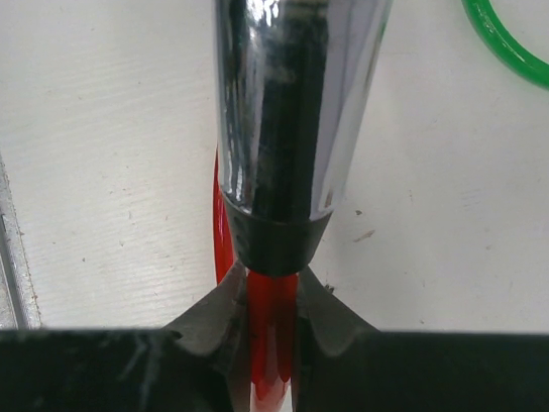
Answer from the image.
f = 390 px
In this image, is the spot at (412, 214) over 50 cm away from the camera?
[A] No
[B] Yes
A
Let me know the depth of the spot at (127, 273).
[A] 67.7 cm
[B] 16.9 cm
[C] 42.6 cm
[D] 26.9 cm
D
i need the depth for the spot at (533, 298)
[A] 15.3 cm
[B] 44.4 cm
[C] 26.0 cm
C
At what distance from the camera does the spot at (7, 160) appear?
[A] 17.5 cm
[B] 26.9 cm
B
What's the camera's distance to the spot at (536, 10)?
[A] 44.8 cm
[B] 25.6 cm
B
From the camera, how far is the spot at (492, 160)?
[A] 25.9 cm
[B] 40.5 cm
A
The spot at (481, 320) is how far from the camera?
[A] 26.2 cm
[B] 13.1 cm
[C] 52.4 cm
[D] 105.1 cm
A
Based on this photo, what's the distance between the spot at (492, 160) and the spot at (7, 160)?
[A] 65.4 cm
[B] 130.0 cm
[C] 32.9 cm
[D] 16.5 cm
C
